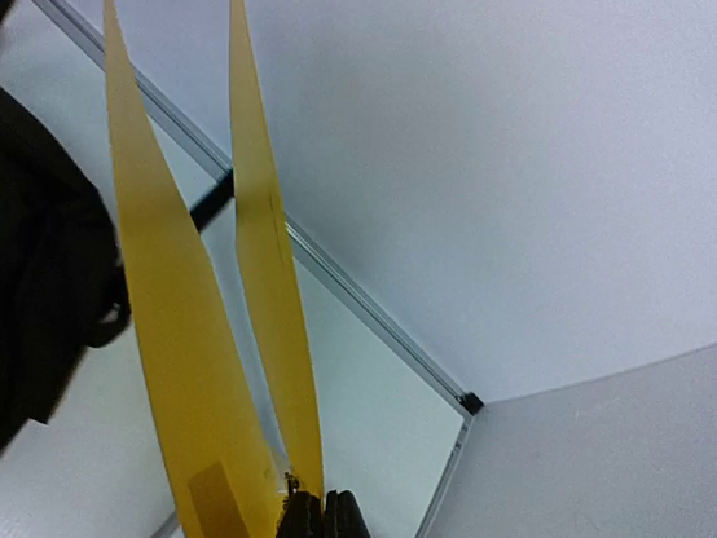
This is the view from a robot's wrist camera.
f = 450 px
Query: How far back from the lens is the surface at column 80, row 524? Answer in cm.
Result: I'd estimate 28.0 centimeters.
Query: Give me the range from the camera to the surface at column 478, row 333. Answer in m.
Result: The camera is 0.550 meters from the surface at column 478, row 333.
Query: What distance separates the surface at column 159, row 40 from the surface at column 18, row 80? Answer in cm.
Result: ~17.8 centimeters
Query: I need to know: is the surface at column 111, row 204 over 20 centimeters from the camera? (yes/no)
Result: yes
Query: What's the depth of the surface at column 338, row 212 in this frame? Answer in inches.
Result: Depth: 20.5 inches.
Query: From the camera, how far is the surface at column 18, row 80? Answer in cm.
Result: Its depth is about 37.5 centimeters.
